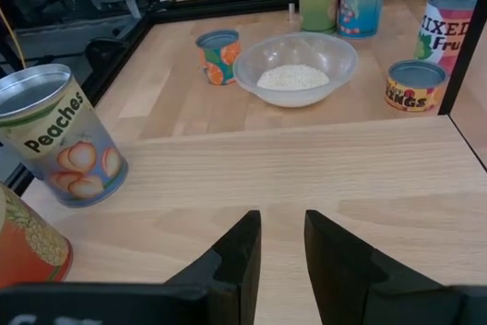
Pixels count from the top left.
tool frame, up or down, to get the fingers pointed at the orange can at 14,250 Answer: down
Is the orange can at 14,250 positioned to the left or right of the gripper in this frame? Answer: left
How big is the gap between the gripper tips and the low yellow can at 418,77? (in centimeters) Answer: 33.0 centimeters
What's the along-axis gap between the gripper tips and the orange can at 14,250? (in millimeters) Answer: 53 millimeters
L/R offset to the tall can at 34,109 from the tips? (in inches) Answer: 6.1 inches left
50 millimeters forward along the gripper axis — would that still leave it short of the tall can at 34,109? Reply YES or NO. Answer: YES
